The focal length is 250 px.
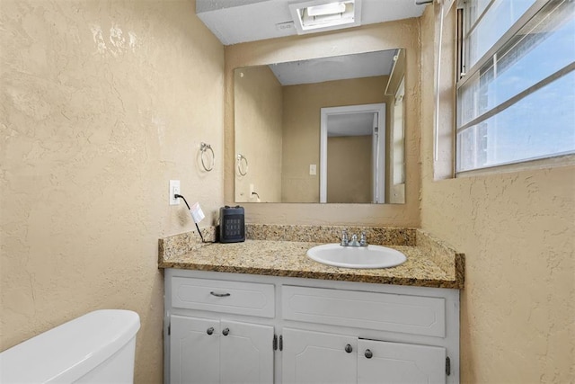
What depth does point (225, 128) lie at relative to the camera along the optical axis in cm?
175

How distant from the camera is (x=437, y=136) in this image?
1.17 meters

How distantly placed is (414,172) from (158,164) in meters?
1.37

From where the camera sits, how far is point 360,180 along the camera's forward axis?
156 centimetres

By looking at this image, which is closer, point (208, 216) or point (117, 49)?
point (117, 49)

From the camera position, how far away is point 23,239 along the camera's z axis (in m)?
0.68

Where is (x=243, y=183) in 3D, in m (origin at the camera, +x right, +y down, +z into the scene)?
(-0.30, -0.05, 1.72)

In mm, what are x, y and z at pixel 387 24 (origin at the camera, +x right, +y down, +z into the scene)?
(592, -988, 1500)

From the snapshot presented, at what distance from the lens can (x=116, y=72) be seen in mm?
949

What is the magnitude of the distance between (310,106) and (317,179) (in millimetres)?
477

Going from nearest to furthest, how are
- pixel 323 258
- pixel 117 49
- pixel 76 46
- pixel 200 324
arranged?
pixel 76 46, pixel 117 49, pixel 200 324, pixel 323 258

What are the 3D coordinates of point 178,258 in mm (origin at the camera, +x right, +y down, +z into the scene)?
(-518, 315, 1204)

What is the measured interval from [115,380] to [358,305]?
81cm

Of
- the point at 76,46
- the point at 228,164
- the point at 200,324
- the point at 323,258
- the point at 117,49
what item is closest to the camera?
the point at 76,46

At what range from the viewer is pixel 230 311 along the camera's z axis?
3.63 feet

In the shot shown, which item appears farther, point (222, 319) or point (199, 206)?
point (199, 206)

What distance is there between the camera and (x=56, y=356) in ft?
1.99

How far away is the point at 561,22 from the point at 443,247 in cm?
75

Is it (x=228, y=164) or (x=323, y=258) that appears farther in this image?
(x=228, y=164)

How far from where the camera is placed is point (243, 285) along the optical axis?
1.10 meters

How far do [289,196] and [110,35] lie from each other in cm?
117

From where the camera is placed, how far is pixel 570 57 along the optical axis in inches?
21.2

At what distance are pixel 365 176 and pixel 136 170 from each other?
3.96 ft
